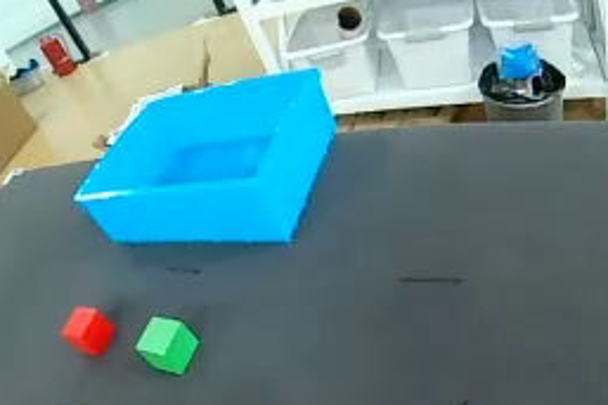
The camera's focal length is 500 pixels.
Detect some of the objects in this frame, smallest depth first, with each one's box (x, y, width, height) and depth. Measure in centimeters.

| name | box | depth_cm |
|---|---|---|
| green cube | [137, 317, 62, 57] | 35.4 |
| red cube | [62, 308, 54, 47] | 40.4 |
| blue open box | [76, 69, 260, 173] | 53.2 |
| trash can | [478, 62, 87, 59] | 125.7 |
| white storage shelf | [331, 26, 277, 90] | 126.1 |
| clear plastic storage bin | [284, 7, 95, 95] | 155.1 |
| red fire extinguisher | [40, 36, 36, 40] | 388.2 |

